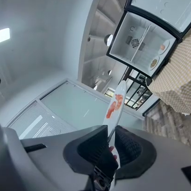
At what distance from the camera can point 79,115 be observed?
1.42 metres

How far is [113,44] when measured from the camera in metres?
0.48

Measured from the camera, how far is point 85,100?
169.6 centimetres

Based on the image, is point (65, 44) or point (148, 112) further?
point (65, 44)

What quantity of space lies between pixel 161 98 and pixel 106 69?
5.57 meters

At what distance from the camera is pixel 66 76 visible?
6.908 feet

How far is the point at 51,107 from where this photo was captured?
140.1 cm

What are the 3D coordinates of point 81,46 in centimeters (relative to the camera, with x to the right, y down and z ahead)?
(-36.0, -111.4, 145.4)

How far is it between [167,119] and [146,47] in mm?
1149

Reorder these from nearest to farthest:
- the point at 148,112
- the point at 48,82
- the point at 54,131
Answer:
the point at 54,131
the point at 148,112
the point at 48,82

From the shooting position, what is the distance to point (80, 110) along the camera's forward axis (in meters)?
1.50

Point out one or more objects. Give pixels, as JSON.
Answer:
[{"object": "plate", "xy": [117, 102]}]

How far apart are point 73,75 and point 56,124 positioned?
1.45 m

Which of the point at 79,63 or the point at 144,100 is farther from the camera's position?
the point at 79,63

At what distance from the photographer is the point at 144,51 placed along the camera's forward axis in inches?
20.54

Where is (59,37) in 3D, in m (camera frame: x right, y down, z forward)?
(-1.098, -1.554, 1.579)

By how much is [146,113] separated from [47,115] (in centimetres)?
221.8

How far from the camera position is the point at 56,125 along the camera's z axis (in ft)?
3.86
